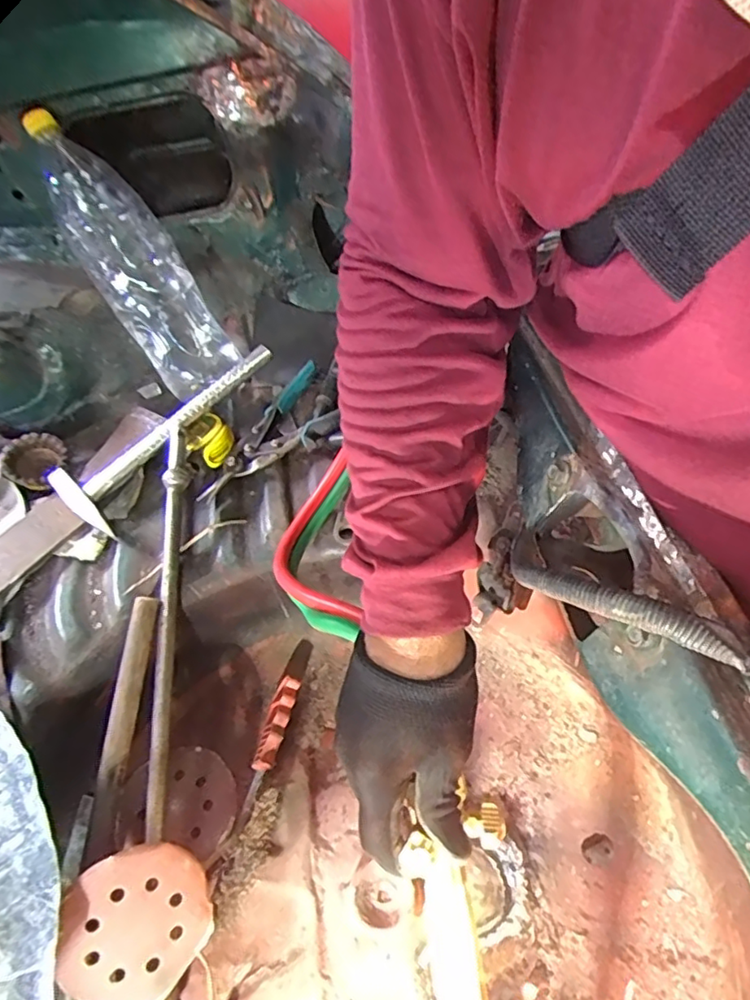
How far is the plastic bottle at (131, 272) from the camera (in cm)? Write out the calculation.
Opposite edges: (28, 109), (216, 381)
True span ≈ 37.1 cm
Span in the image = sqrt((216 - 28)^2 + (381 - 109)^2) = 331 px
Focal length ≈ 580 px
Depth = focal length * true span / span in the image = 580 * 37.1 / 331 = 65.0 cm
